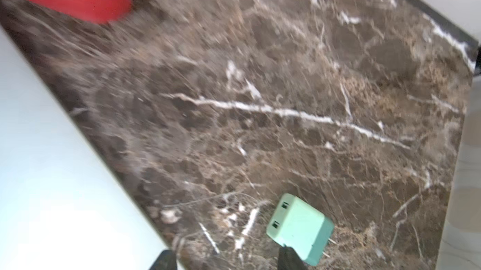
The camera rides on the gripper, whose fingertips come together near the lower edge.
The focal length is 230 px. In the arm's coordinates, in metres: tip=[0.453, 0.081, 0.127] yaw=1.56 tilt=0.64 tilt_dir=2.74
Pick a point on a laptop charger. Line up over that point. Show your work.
Laptop charger: at (299, 233)
Where the gripper would land: (193, 206)
Offset right in the image ≈ 0.088 m
Offset up in the image ≈ -0.021 m
Image right, in the arm's axes = (cos(yaw), sin(yaw)) = (cos(1.56), sin(1.56)) = (0.011, 1.000)
Image up, in the arm's axes = (-sin(yaw), cos(yaw)) = (-1.000, 0.011)
Move = offset right × image right + offset up × image up = 0.088 × (0.011, 1.000) + (-0.021) × (-1.000, 0.011) = (0.022, 0.088) m
Goal = tip + move = (0.453, 0.081) + (0.022, 0.088) = (0.475, 0.169) m
Length of the move = √(0.022² + 0.088²) = 0.091 m
Already lined up (within 0.02 m)? 0.091 ≥ 0.02, so no
